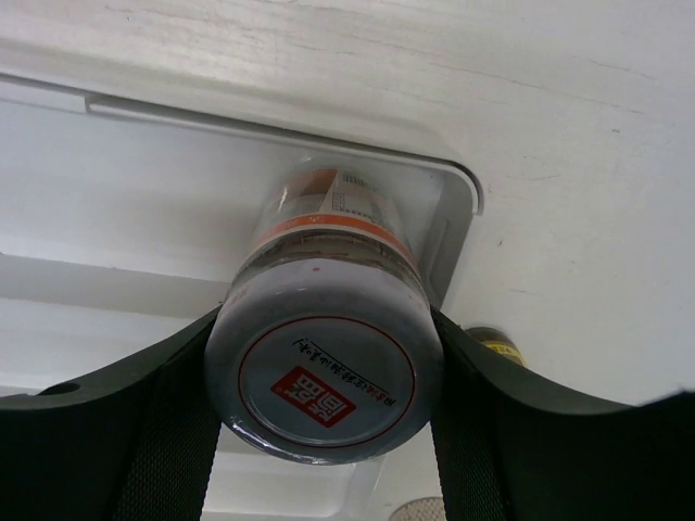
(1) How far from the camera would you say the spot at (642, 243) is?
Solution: Looks like 212 millimetres.
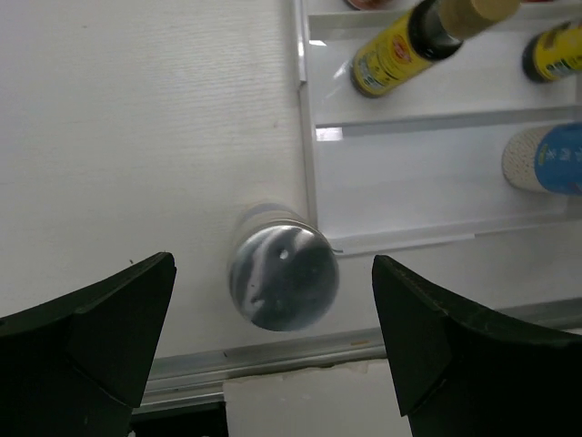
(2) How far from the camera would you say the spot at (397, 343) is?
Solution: Looks like 115 millimetres.
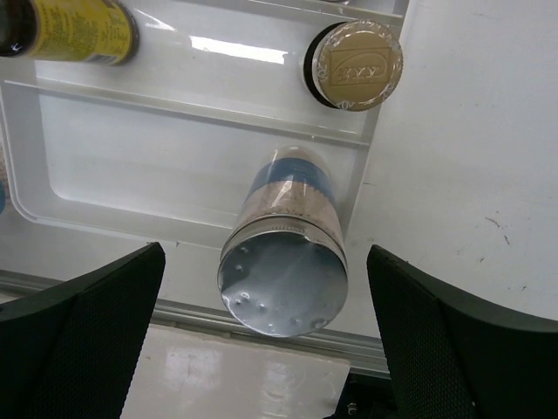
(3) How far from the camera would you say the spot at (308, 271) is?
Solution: Looks like 142 millimetres.
